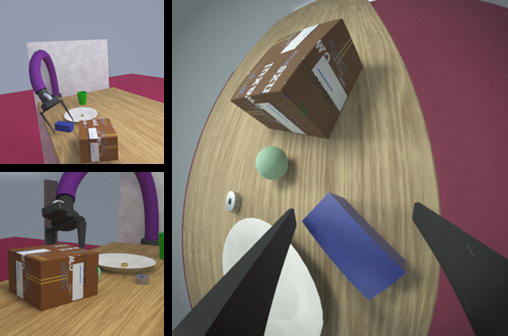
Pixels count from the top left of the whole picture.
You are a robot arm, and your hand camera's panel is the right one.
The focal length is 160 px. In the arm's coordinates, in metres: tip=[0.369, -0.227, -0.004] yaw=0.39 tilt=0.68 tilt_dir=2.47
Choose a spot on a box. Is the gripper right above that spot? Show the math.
Box: pixel (302, 80)
Going straight down, the gripper lands at: (363, 216)
Gap right in the image: about -0.024 m
Gap up in the image: about 0.106 m
Image right, in the arm's axes = (cos(yaw), sin(yaw)) = (cos(0.39), sin(0.39)) = (0.925, 0.380)
Image up, in the arm's axes = (-sin(yaw), cos(yaw)) = (-0.380, 0.925)
Move = gap right * image right + gap up * image up = -0.024 * (0.925, 0.380) + 0.106 * (-0.380, 0.925) = (-0.062, 0.089) m
Goal = tip + move = (0.369, -0.227) + (-0.062, 0.089) = (0.307, -0.138) m
Length of the move = sqrt((-0.062)^2 + 0.089^2) = 0.108 m
Lined up (within 0.02 m)? 0.108 >= 0.02, so no
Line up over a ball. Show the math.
Ball: pixel (271, 162)
Going straight down, the gripper lands at: (363, 216)
Gap right in the image: about -0.086 m
Gap up in the image: about 0.056 m
Image right, in the arm's axes = (cos(yaw), sin(yaw)) = (cos(0.39), sin(0.39)) = (0.925, 0.380)
Image up, in the arm's axes = (-sin(yaw), cos(yaw)) = (-0.380, 0.925)
Move = gap right * image right + gap up * image up = -0.086 * (0.925, 0.380) + 0.056 * (-0.380, 0.925) = (-0.101, 0.019) m
Goal = tip + move = (0.369, -0.227) + (-0.101, 0.019) = (0.268, -0.208) m
Length of the move = sqrt((-0.101)^2 + 0.019^2) = 0.103 m
Lined up before the move (within 0.02 m)? 0.103 >= 0.02, so no
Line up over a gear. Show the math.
Gear: pixel (235, 202)
Going straight down, the gripper lands at: (363, 216)
Gap right in the image: about -0.187 m
Gap up in the image: about 0.019 m
Image right, in the arm's axes = (cos(yaw), sin(yaw)) = (cos(0.39), sin(0.39)) = (0.925, 0.380)
Image up, in the arm's axes = (-sin(yaw), cos(yaw)) = (-0.380, 0.925)
Move = gap right * image right + gap up * image up = -0.187 * (0.925, 0.380) + 0.019 * (-0.380, 0.925) = (-0.180, -0.053) m
Goal = tip + move = (0.369, -0.227) + (-0.180, -0.053) = (0.189, -0.280) m
Length of the move = sqrt((-0.180)^2 + (-0.053)^2) = 0.188 m
Lined up before the move (within 0.02 m)? 0.188 >= 0.02, so no
